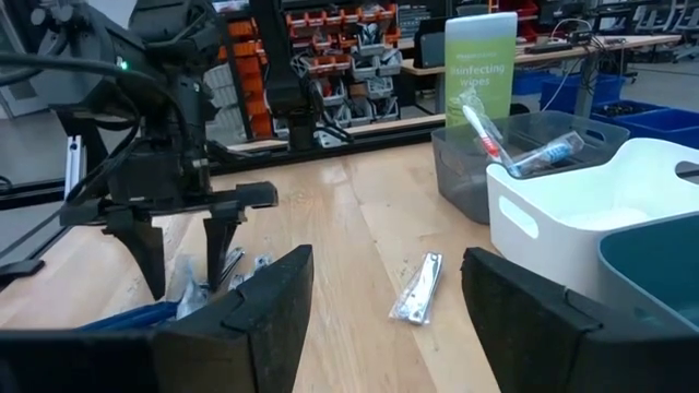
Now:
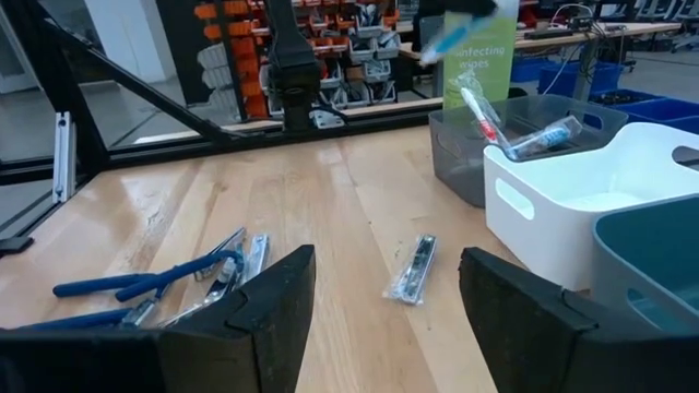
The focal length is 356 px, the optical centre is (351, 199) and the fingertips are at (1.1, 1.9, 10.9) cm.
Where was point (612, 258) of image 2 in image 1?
[617, 277]
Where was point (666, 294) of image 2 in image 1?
[670, 312]
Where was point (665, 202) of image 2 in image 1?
[668, 220]
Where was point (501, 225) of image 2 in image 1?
[506, 243]
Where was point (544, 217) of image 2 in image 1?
[548, 236]
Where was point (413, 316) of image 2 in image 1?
[420, 337]
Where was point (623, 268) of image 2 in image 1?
[628, 287]
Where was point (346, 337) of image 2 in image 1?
[353, 359]
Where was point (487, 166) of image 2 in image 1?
[490, 184]
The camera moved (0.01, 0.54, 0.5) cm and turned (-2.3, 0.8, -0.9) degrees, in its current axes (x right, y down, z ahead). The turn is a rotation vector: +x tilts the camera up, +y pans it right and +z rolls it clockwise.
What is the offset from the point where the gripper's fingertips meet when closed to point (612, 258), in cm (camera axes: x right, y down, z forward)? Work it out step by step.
In image 1: (617, 277)
Lens distortion: small
Corrected for the turn = (617, 277) rotated by (2.3, -0.8, 0.9) degrees = (606, 265)
Parallax in y = 265 - 258 = 7 px, too small to triangulate
Depth ≈ 20.1 cm
Right of the camera ≈ 14.9 cm
Down from the camera ≈ 3.4 cm
Offset = (right, down, depth) - fingertips = (14.9, 3.4, 20.1) - (1.1, 1.9, 10.9) = (13.8, 1.5, 9.2) cm
Would closing now pinch that exact spot? no
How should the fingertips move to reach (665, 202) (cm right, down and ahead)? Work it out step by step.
In image 1: (668, 220)
Lens distortion: small
Corrected for the turn = (668, 220) rotated by (2.3, -0.8, 0.9) degrees = (658, 210)
Parallax in y = 210 - 202 = 8 px, too small to triangulate
Depth ≈ 23.8 cm
Right of the camera ≈ 21.3 cm
Down from the camera ≈ 0.2 cm
Offset = (right, down, depth) - fingertips = (21.3, 0.2, 23.8) - (1.1, 1.9, 10.9) = (20.2, -1.7, 12.9) cm
Would closing now pinch that exact spot? no
